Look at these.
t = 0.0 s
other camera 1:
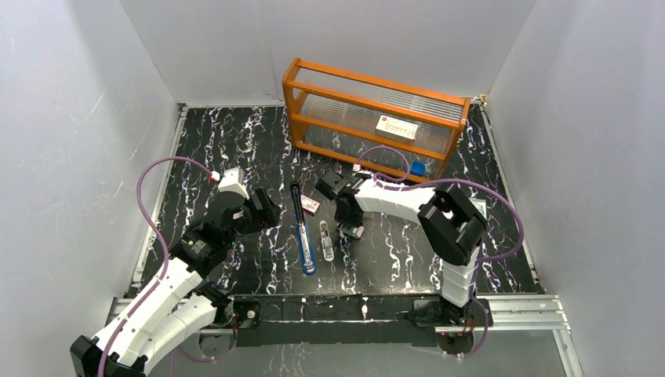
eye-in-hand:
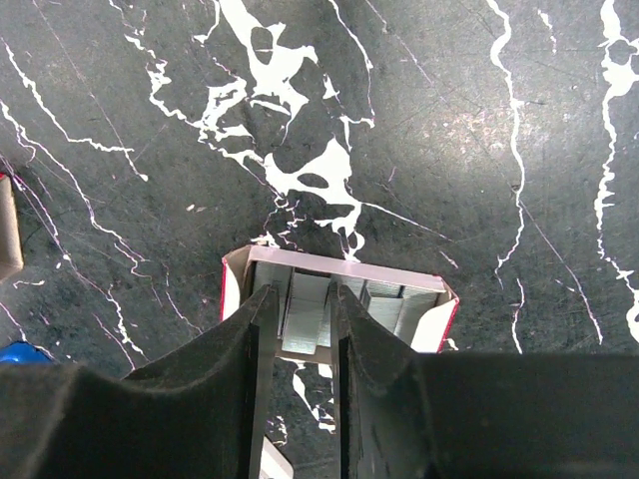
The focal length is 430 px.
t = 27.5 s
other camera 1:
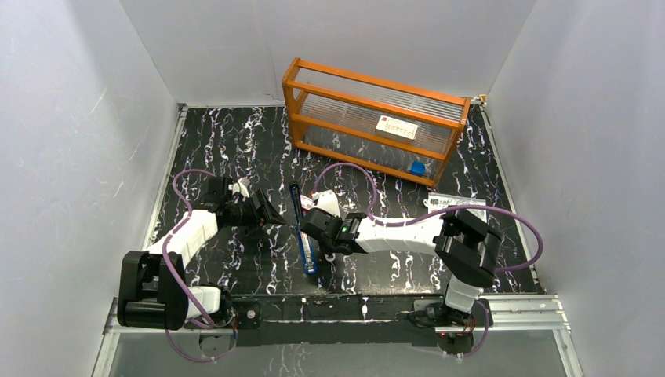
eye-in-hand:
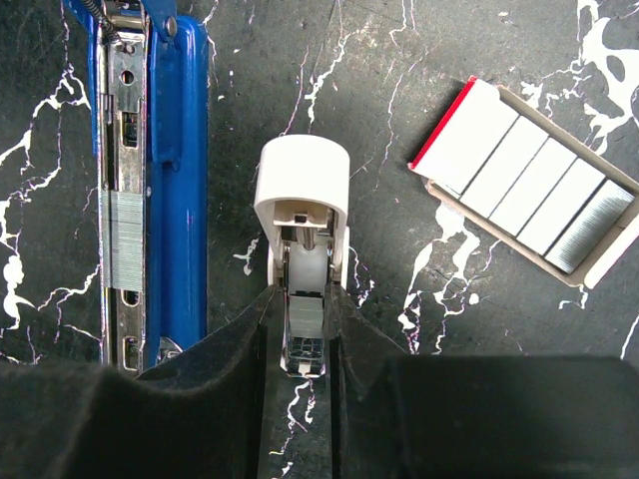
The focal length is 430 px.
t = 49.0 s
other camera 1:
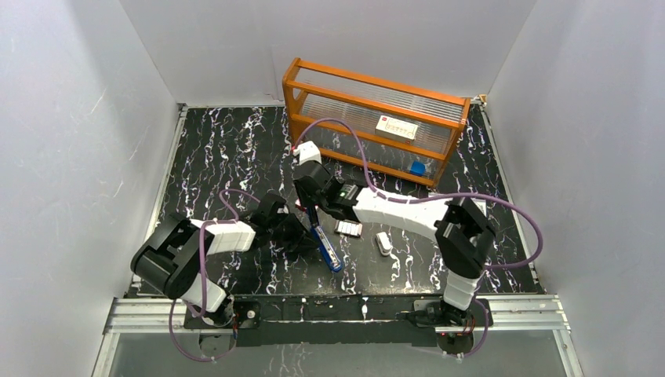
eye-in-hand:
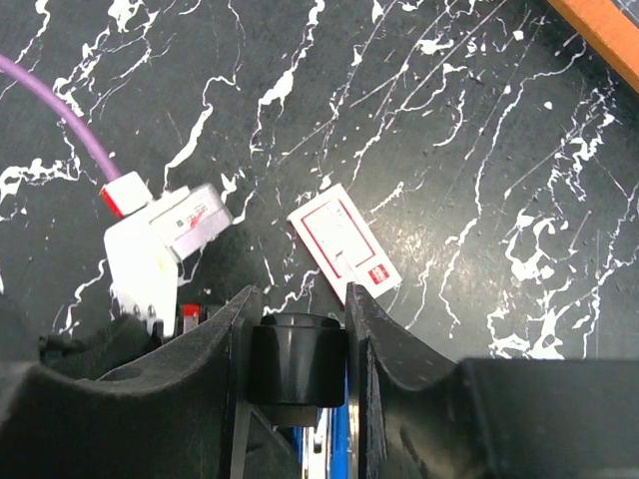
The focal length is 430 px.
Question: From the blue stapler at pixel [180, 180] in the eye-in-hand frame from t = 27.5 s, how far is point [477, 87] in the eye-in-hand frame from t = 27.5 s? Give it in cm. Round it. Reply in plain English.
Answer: I get 11 cm.

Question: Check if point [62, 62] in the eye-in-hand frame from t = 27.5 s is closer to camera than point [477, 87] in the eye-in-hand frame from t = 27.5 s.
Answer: no

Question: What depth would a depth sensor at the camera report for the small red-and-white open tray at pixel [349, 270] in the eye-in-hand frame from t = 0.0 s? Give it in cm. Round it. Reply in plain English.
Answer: 15 cm or so.

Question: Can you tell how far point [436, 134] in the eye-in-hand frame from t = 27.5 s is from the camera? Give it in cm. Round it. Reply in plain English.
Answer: The camera is 14 cm from point [436, 134] in the eye-in-hand frame from t = 27.5 s.

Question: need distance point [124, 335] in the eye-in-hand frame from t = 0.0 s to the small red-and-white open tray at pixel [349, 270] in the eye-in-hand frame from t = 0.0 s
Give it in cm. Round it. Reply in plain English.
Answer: 10 cm

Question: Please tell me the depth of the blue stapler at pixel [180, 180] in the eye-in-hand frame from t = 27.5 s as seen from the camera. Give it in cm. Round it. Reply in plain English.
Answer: Looks like 16 cm.

